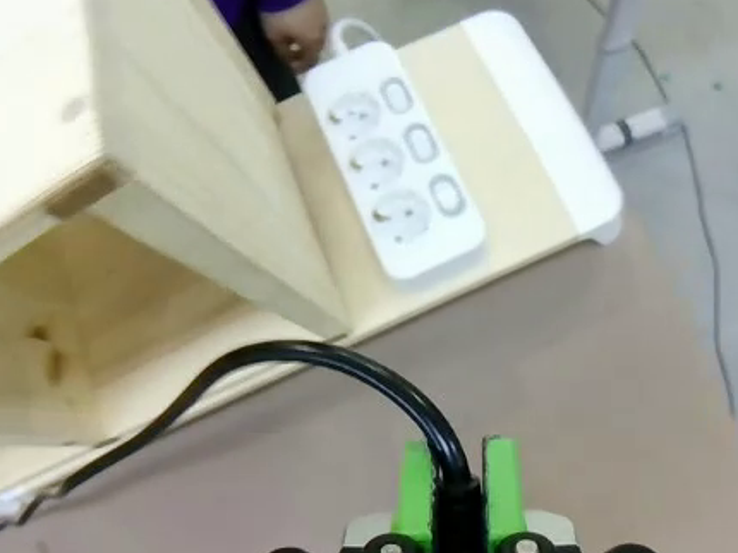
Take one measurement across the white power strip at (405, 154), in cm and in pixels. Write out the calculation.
Physical size ~ 6.9 cm
Opposite edges: (347, 184), (440, 137)
Size in the image = sqrt((440 - 347)**2 + (184 - 137)**2) = 104 px
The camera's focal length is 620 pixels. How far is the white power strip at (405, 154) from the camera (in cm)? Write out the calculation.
Depth = focal length * physical size / size in the image = 620 * 6.9 / 104 = 41.1 cm
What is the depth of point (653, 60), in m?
1.490
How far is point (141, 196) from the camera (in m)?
0.159
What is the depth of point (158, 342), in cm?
40.9
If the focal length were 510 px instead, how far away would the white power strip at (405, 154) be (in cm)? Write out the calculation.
Depth = focal length * physical size / size in the image = 510 * 6.9 / 104 = 33.8 cm
